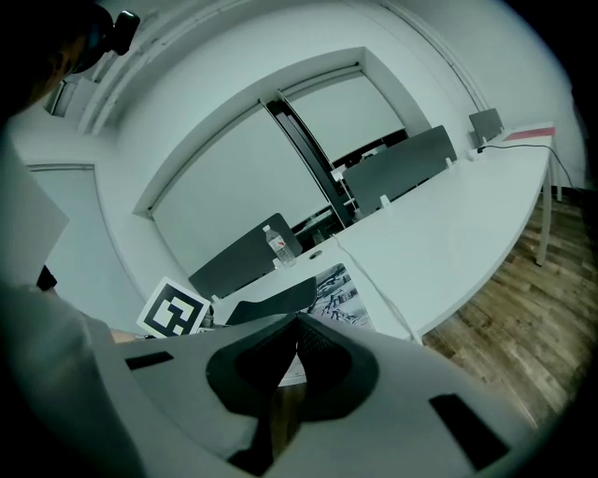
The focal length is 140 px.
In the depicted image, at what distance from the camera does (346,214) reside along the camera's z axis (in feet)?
2.993

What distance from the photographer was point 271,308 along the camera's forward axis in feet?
1.352

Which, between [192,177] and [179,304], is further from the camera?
[192,177]

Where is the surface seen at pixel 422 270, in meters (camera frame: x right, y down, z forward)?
(0.242, 0.054, 0.219)

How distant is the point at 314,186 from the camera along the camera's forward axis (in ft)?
2.736

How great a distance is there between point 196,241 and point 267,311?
885 mm

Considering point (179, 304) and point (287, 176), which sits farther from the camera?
point (287, 176)

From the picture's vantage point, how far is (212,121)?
2.166 feet

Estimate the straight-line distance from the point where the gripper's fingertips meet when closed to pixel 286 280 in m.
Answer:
0.469

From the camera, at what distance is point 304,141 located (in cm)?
82.9

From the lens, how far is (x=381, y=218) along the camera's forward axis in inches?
21.48

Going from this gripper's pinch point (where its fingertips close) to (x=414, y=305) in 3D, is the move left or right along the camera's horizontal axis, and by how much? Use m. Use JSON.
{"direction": "right", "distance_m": 0.191}

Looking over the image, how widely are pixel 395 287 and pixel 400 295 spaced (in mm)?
24

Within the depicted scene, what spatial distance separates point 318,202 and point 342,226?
0.756 ft

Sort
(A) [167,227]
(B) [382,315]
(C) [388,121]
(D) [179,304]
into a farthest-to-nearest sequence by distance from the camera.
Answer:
(A) [167,227], (C) [388,121], (B) [382,315], (D) [179,304]

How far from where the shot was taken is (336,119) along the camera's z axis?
0.769 meters

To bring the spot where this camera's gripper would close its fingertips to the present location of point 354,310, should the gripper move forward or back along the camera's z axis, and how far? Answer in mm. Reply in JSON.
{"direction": "forward", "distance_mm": 141}

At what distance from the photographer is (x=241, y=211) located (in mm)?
875

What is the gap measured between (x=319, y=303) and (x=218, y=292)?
79.0 cm

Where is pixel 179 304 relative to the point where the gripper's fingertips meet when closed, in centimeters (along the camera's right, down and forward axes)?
(-12.3, 1.6, 1.5)

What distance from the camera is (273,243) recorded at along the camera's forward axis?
0.648 meters

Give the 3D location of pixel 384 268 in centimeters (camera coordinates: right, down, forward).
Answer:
(20.0, 6.0, 29.6)

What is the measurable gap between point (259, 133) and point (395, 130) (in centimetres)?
97.8

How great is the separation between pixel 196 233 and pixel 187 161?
0.556m

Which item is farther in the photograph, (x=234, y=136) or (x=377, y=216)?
(x=234, y=136)

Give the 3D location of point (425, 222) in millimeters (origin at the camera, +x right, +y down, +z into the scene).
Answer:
(374, -58, 330)

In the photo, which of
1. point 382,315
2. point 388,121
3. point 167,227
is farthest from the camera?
point 167,227
